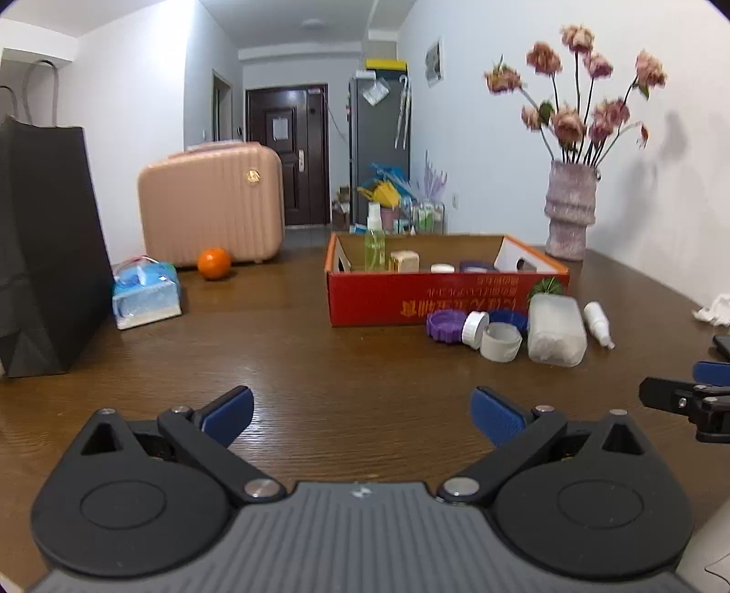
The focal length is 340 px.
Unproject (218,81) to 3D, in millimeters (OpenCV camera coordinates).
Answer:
(-1626, -2507, 2972)

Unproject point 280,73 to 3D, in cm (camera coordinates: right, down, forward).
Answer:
(-117.4, -327.0, 389.7)

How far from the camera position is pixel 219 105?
3.325 metres

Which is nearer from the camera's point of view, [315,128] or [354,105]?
[354,105]

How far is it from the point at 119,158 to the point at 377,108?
240.7 cm

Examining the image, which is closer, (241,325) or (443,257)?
(241,325)

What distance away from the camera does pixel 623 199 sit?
702 mm

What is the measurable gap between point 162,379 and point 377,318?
261 millimetres

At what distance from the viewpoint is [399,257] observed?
562 mm

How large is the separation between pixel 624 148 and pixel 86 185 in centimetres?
121.9

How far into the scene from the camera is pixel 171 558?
0.116ft

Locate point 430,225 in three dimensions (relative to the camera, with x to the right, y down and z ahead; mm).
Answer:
(440, -524, 2166)

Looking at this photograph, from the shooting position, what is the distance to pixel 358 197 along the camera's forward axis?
10.392ft

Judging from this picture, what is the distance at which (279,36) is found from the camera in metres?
3.197

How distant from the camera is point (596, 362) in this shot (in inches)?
12.95

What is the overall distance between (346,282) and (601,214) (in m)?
0.872

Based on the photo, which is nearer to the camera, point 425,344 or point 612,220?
point 425,344

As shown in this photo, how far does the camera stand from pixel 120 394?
278 mm

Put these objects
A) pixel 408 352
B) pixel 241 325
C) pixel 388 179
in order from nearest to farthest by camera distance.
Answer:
pixel 408 352, pixel 241 325, pixel 388 179

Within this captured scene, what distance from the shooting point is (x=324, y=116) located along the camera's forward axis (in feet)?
14.012

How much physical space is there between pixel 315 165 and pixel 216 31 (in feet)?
7.906

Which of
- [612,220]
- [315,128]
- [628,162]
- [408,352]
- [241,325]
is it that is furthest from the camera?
[315,128]

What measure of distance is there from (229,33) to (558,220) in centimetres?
421.2
